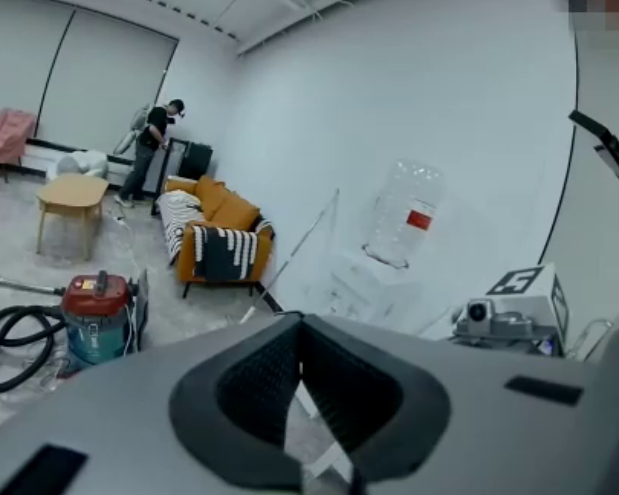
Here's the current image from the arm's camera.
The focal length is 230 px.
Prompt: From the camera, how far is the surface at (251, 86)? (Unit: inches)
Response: 98.7 in.

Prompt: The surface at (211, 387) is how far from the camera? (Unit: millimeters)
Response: 66 mm.

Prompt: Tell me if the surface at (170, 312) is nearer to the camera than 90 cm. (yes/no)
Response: No.

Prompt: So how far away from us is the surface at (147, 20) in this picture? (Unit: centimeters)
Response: 188.4 cm.

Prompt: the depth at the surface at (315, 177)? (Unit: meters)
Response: 1.589 m.

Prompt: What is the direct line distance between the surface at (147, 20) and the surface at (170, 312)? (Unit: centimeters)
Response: 394.4 cm.

